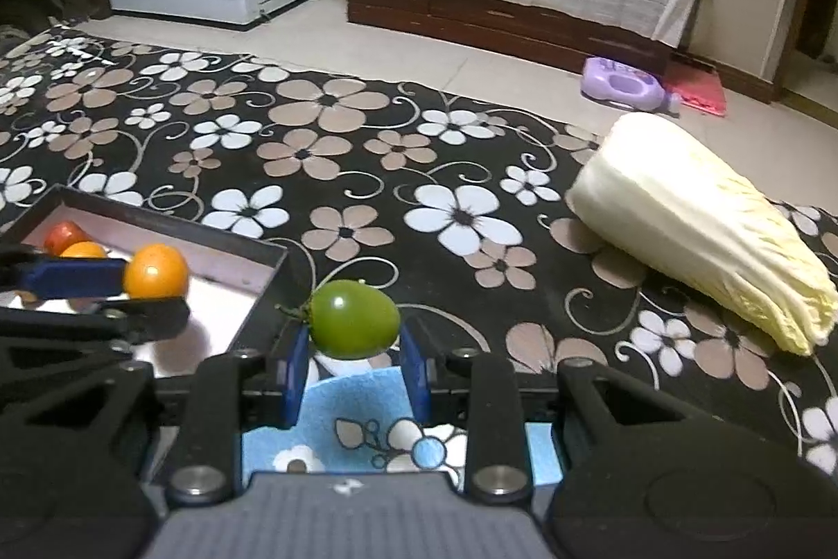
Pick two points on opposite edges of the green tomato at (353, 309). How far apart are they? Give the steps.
Real size ≈ 2.3 cm
Edges: (353, 281), (353, 359)
Apparent size = 359 - 281 = 78 px
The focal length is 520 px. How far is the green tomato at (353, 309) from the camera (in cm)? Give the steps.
Distance from the camera = focal length × real size / apparent size = 520 × 2.3 / 78 = 15.3 cm
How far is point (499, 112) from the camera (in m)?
0.44
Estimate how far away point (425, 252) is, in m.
0.31
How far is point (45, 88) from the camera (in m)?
0.51
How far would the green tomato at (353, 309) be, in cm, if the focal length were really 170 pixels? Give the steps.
Distance from the camera = focal length × real size / apparent size = 170 × 2.3 / 78 = 5.0 cm
